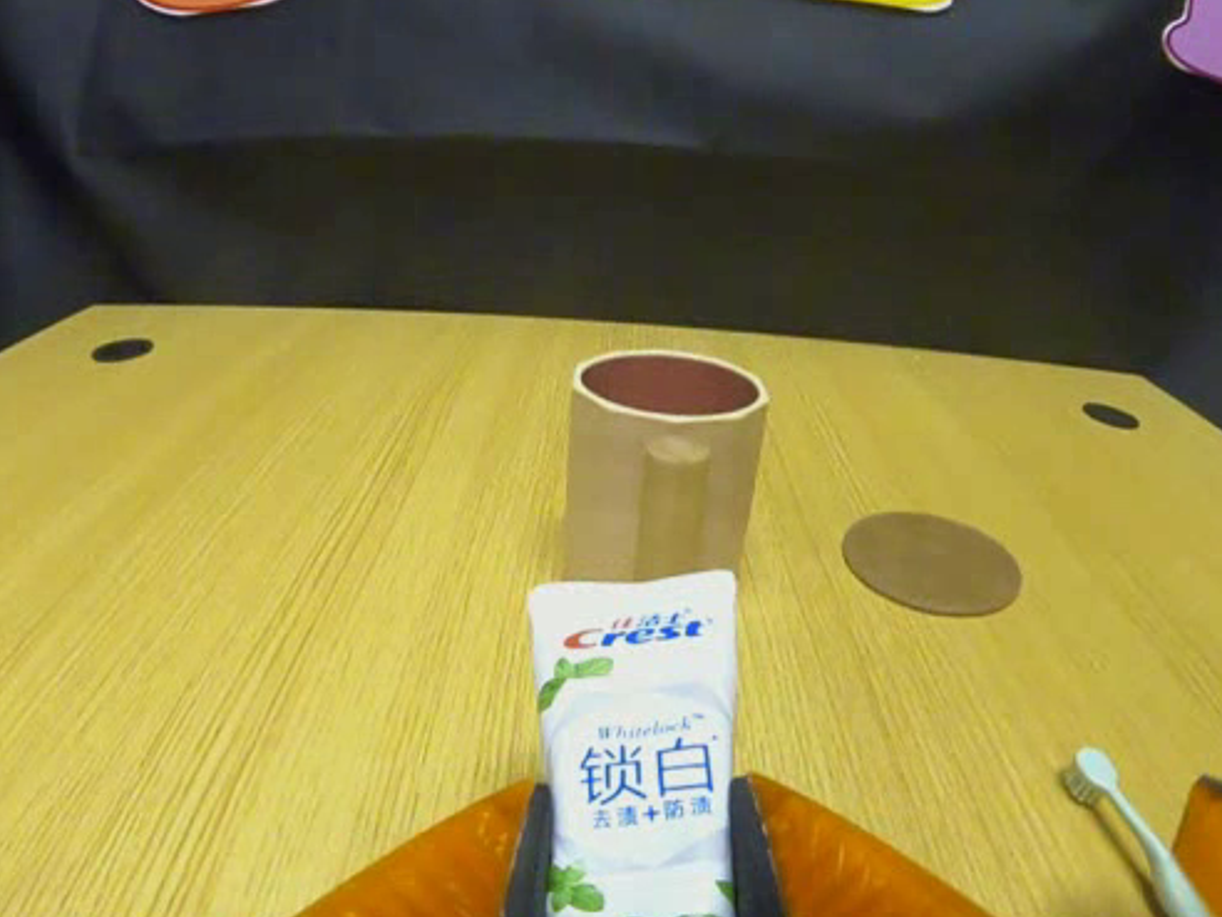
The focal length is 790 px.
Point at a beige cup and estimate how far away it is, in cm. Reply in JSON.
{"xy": [681, 533], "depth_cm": 28.3}
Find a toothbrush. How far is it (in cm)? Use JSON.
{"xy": [1089, 774], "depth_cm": 22.4}
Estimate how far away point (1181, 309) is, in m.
0.65
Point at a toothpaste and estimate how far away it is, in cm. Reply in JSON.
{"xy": [637, 662], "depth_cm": 13.5}
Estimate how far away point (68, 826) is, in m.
0.17
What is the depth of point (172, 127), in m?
0.56
